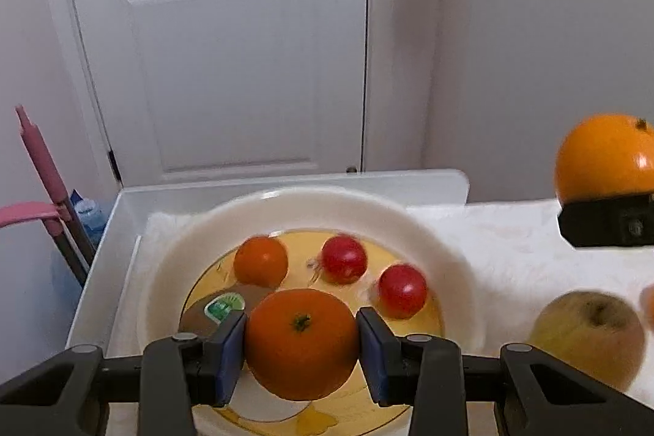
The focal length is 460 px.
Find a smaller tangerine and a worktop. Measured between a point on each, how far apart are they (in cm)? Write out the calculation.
Smaller tangerine: pixel (261, 261), depth ≈ 27.8 cm
Worktop: pixel (512, 246), depth ≈ 32.7 cm
Difference in the image plane ≈ 18.7 cm
Depth difference = 32.7 − 27.8 = 4.9 cm
Distance = √(difference in the image plane² + depth difference²) = √(18.7² + 4.9²) = 19.3 cm
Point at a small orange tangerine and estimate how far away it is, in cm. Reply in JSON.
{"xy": [301, 345], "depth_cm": 12.6}
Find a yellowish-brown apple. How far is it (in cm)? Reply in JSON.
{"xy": [588, 337], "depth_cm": 19.5}
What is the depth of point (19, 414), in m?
0.06
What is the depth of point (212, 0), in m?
1.04
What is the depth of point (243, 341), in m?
0.13
